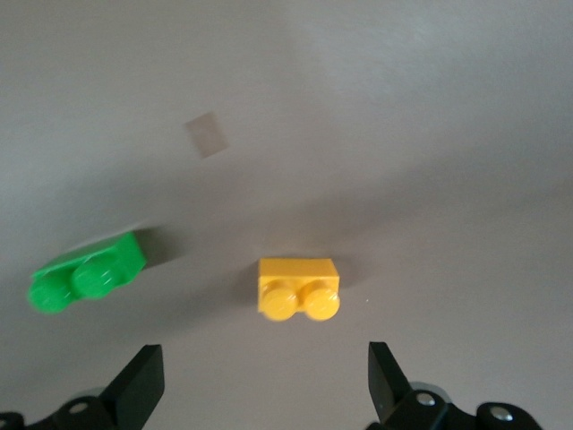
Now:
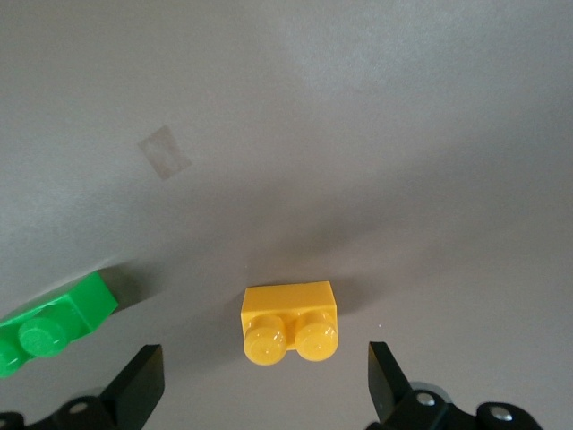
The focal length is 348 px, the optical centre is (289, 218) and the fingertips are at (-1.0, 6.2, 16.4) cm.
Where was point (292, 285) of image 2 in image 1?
[299, 259]
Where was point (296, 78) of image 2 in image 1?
[325, 86]
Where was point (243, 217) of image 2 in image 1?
[266, 197]
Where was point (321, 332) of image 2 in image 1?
[326, 297]
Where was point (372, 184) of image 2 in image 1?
[377, 182]
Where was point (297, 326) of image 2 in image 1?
[306, 291]
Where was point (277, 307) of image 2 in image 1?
[289, 275]
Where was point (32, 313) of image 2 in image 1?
[82, 260]
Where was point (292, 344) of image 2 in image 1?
[301, 306]
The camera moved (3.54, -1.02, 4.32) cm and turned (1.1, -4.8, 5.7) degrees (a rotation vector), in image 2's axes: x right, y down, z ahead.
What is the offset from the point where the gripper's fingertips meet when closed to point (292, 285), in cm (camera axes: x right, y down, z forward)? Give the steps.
Same point in image 1: (299, 259)
Lens distortion: small
Without the rotation = (299, 259) rotated by (-1.1, 4.8, -5.7) degrees = (333, 263)
Shift in x = 333 − 292 = 41 px
Pixels from centre = 333 − 289 = 44 px
Depth = (focal length × move right − pixels from centre × move ahead) / shift = (348 × 3.54 − 44 × 4.32) / 41 = (1231.92 − 190.08) / 41 = 1041.84 / 41 = 25.4 cm
Right of the camera = (x − centre x) × depth / focal length = (292 − 289) × 25.4 / 348 = 0.2 cm
Down from the camera = (y − centre y) × depth / focal length = (285 − 218) × 25.4 / 348 = 4.9 cm
Offset = (right, down, depth) − fingertips = (0.2, 4.9, 25.4) − (-1.0, 6.2, 16.4) = (1.2, -1.3, 9.0) cm
Between the fingers? no
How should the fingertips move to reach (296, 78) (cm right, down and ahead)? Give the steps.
Same point in image 1: (325, 86)
Lens distortion: small
Without the rotation = (325, 86) rotated by (-1.1, 4.8, -5.7) degrees = (341, 88)
Shift in x = 341 − 296 = 45 px
Pixels from centre = 341 − 289 = 52 px
Depth = (focal length × move right − pixels from centre × move ahead) / shift = (348 × 3.54 − 52 × 4.32) / 45 = (1231.92 − 224.64) / 45 = 1007.28 / 45 = 22.4 cm
Right of the camera = (x − centre x) × depth / focal length = (296 − 289) × 22.4 / 348 = 0.5 cm
Down from the camera = (y − centre y) × depth / focal length = (78 − 218) × 22.4 / 348 = -9.0 cm
Offset = (right, down, depth) − fingertips = (0.5, -9.0, 22.4) − (-1.0, 6.2, 16.4) = (1.5, -15.2, 6.0) cm
Between the fingers? no
